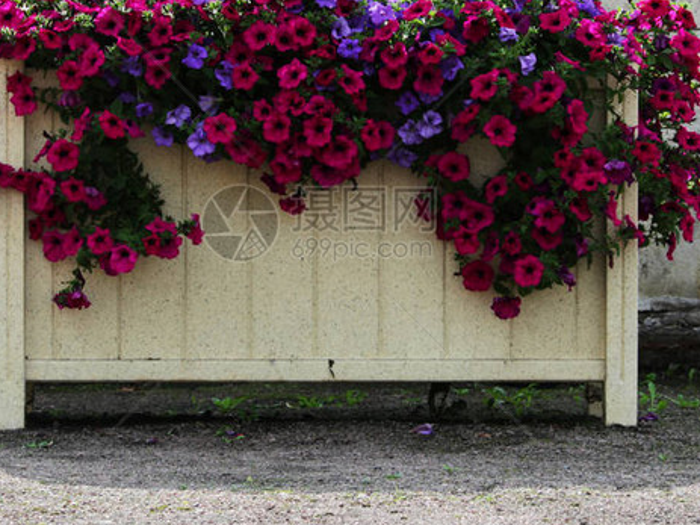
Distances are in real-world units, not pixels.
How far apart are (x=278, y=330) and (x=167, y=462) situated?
904mm

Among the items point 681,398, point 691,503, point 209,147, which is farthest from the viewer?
point 681,398

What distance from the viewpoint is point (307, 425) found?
1001 cm

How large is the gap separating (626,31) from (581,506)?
234 centimetres

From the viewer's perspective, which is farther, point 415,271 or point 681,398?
point 681,398

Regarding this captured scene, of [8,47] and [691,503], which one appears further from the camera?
[8,47]

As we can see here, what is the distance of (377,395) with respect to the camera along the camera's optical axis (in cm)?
1170

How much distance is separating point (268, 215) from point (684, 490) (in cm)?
202

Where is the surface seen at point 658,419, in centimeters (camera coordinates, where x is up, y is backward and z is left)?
(-51, -1025, -101)

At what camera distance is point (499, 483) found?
811cm

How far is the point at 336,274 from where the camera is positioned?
31.2 feet

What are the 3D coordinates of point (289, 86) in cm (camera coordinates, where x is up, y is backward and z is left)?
(50, -899, 17)

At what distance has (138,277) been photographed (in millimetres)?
9472

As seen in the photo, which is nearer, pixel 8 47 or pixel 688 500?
pixel 688 500

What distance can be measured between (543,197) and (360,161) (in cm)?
56

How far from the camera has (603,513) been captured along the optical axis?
291 inches

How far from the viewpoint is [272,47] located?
30.2ft

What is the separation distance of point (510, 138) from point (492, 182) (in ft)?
0.73

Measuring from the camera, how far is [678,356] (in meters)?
12.2

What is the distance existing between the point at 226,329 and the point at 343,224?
477mm

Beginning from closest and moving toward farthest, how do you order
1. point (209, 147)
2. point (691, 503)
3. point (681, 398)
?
1. point (691, 503)
2. point (209, 147)
3. point (681, 398)

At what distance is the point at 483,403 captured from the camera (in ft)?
36.2

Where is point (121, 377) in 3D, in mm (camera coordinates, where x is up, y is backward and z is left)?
(-347, -9444, 688)
